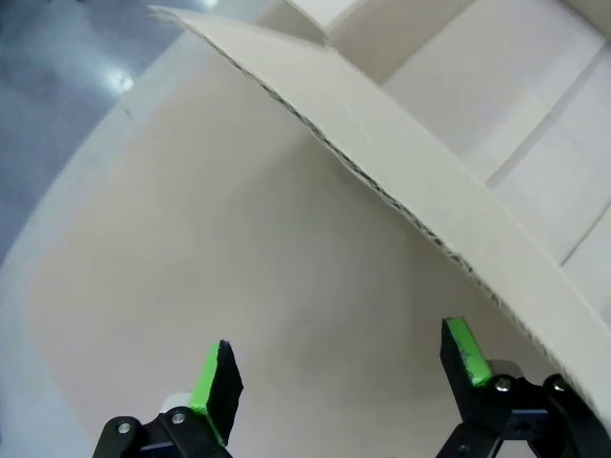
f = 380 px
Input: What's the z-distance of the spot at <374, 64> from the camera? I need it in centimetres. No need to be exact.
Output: I'd estimate 28 cm.
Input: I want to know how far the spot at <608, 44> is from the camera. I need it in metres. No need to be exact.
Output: Roughly 0.26 m from the viewpoint.
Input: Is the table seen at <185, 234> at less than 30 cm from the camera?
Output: no
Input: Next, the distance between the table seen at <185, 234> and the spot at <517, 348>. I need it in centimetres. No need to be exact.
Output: Close to 32 cm.
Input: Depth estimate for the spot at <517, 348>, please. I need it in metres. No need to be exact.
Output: Looks like 0.27 m.
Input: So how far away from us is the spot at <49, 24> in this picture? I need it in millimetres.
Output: That's 1879 mm.
